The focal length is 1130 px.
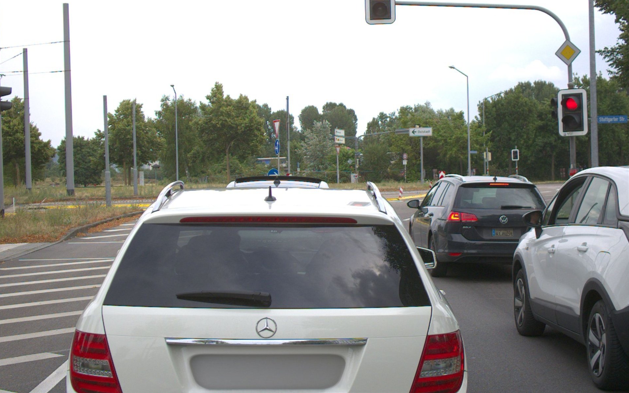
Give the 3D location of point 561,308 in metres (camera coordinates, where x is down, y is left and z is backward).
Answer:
(0.91, -2.01, -9.16)

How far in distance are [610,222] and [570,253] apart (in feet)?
2.72

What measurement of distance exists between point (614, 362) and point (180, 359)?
4.20 meters

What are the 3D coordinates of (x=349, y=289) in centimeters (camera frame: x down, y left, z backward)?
(36, -14, -447)

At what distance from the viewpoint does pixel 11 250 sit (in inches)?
817

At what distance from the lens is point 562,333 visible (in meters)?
9.03

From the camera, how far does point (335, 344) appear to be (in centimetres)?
426

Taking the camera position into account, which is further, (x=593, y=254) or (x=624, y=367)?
(x=593, y=254)

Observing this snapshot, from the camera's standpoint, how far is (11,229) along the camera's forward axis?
80.3 ft

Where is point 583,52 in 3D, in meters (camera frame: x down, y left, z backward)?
(-3.03, -5.70, -23.90)

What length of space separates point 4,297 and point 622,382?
8.24 metres

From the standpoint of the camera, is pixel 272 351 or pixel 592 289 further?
pixel 592 289

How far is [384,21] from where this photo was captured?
24.1 meters

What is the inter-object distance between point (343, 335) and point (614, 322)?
3984mm

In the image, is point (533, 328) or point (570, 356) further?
point (533, 328)

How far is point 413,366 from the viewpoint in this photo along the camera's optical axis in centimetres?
436

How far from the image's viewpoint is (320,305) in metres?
4.36

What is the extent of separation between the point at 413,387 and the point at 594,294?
13.6ft

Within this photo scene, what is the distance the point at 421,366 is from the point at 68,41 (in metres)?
47.9

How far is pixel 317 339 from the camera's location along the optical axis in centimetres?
427

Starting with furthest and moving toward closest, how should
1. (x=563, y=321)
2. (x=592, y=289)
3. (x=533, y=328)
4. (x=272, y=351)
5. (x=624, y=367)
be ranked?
(x=533, y=328) → (x=563, y=321) → (x=592, y=289) → (x=624, y=367) → (x=272, y=351)

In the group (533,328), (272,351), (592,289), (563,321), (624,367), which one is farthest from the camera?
(533,328)

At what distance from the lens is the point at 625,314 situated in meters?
7.35
